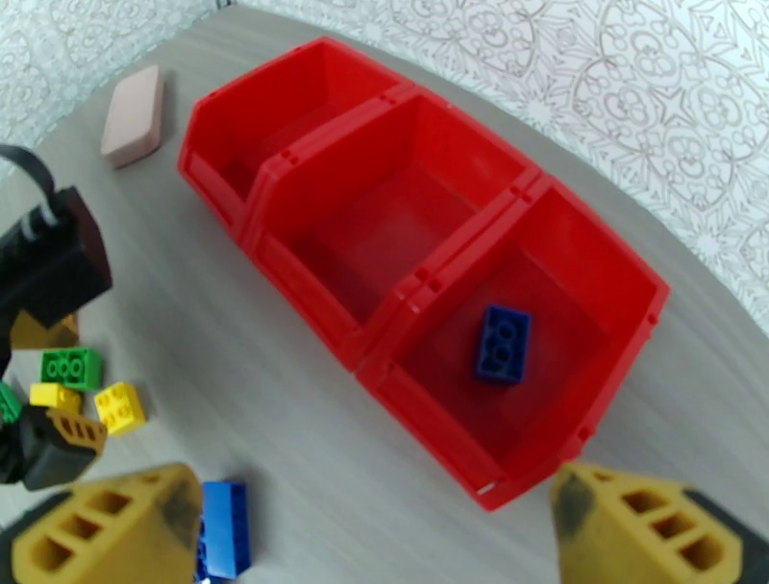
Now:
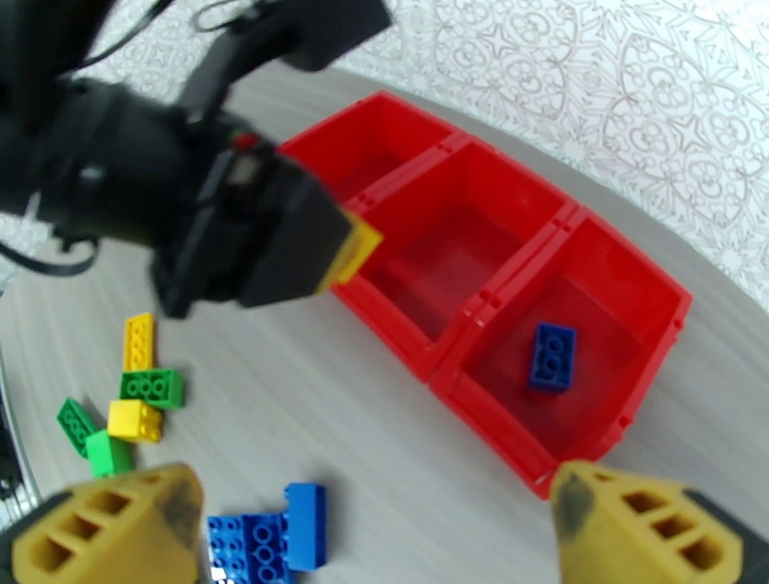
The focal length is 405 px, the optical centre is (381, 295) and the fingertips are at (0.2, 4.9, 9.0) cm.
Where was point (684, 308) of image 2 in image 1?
[660, 301]
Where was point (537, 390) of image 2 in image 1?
[484, 383]
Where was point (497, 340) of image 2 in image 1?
[437, 324]
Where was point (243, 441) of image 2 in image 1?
[161, 429]
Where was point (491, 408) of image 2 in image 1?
[426, 408]
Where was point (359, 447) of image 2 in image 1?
[282, 441]
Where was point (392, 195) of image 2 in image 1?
[321, 152]
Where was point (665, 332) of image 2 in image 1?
[638, 328]
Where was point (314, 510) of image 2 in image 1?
[230, 511]
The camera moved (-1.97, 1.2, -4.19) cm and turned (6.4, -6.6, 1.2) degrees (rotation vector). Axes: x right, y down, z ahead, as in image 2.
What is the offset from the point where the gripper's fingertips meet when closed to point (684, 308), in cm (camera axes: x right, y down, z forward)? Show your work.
In image 1: (660, 301)
Lens distortion: too large to triangulate
Estimated depth ≈ 22.7 cm
Right of the camera ≈ 22.3 cm
Down from the camera ≈ 1.0 cm
From the fingertips = (right, down, depth) - fingertips = (22.3, 1.0, 22.7) - (0.2, 4.9, 9.0) = (22.1, -3.9, 13.7) cm
Between the fingers? no
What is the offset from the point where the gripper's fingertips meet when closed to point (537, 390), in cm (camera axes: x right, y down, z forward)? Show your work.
In image 1: (484, 383)
Lens distortion: too large to triangulate
Estimated depth ≈ 28.3 cm
Right of the camera ≈ 11.9 cm
Down from the camera ≈ 7.2 cm
From the fingertips = (right, down, depth) - fingertips = (11.9, 7.2, 28.3) - (0.2, 4.9, 9.0) = (11.7, 2.3, 19.3) cm
Between the fingers? no
